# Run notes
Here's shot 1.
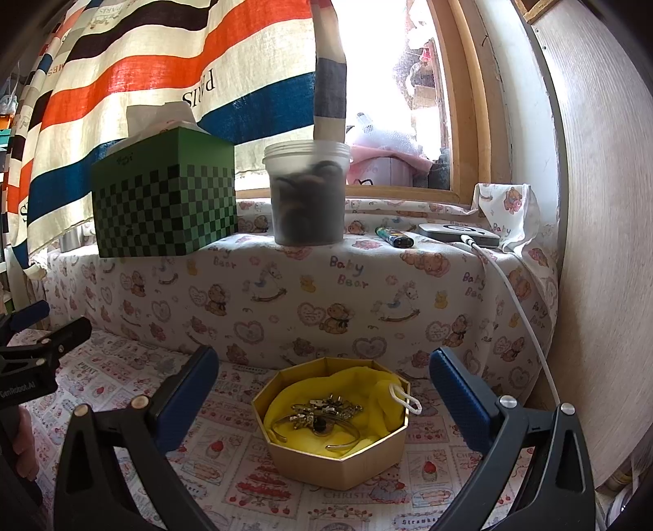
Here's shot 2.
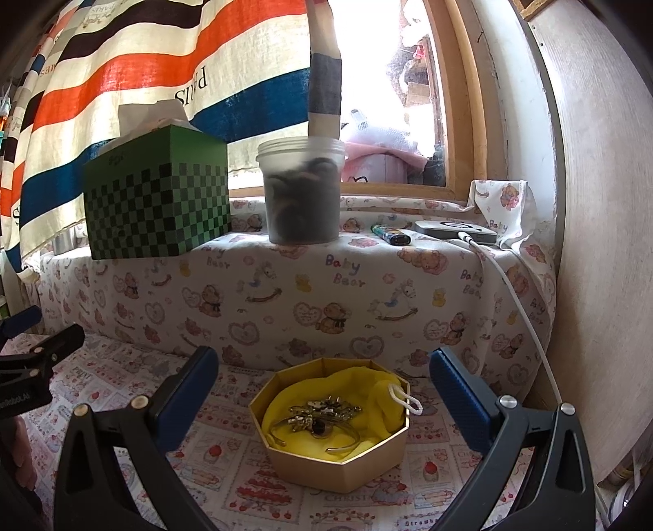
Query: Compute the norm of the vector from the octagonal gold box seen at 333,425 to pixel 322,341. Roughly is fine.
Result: about 9 centimetres
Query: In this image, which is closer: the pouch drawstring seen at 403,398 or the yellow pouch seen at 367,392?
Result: the pouch drawstring
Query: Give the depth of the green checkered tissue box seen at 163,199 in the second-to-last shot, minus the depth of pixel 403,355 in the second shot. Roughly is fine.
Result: -4 centimetres
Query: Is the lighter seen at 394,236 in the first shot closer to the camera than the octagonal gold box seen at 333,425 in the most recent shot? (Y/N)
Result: N
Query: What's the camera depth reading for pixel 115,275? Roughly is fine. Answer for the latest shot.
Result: about 25 centimetres
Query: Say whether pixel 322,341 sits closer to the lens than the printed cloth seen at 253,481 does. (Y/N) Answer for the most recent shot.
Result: N
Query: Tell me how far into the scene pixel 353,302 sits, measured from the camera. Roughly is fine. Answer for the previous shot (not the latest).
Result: about 23 centimetres
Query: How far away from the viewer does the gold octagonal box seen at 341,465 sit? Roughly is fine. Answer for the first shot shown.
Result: about 12 centimetres
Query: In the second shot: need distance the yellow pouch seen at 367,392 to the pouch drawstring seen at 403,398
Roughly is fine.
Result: about 4 centimetres
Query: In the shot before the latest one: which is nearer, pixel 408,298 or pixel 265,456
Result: pixel 265,456
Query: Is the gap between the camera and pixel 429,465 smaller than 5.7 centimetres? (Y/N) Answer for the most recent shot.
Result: N
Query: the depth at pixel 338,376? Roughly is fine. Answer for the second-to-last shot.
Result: about 22 centimetres
